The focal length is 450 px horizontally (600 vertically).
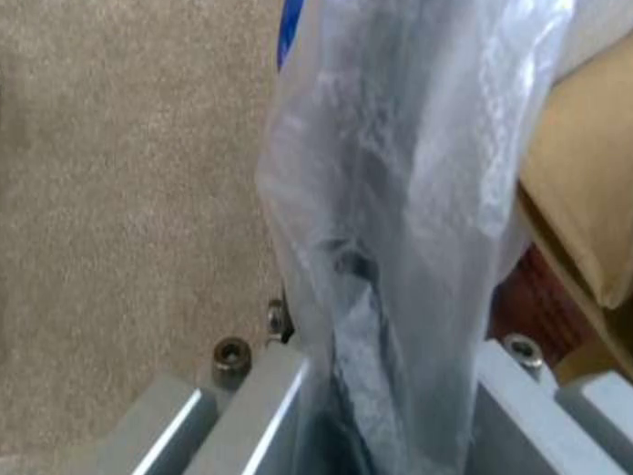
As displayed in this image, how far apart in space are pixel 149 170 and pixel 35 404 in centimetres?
15.7

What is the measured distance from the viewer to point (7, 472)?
1.006 ft

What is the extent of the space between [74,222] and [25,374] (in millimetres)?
92

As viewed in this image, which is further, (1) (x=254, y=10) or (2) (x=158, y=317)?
(1) (x=254, y=10)

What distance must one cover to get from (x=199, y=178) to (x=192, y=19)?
111 millimetres

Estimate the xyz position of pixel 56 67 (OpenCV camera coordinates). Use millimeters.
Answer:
(-222, -108, 367)

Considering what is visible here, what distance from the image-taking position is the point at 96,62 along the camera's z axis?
14.77 inches

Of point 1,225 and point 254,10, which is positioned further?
point 254,10

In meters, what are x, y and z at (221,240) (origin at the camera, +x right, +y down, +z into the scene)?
(-0.080, 0.002, 0.371)

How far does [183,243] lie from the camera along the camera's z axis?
1.197 feet

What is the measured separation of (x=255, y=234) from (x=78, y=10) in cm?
21.6

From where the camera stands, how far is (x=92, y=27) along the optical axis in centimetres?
37.9

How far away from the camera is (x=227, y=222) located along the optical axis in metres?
0.374

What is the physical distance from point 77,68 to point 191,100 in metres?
0.098

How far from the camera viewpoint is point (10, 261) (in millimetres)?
332

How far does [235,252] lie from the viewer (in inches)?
14.63

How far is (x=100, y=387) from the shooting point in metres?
0.332

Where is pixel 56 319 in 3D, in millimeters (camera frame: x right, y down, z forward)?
(-199, 47, 333)

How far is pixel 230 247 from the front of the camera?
0.372 meters

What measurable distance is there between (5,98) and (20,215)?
7.7 cm
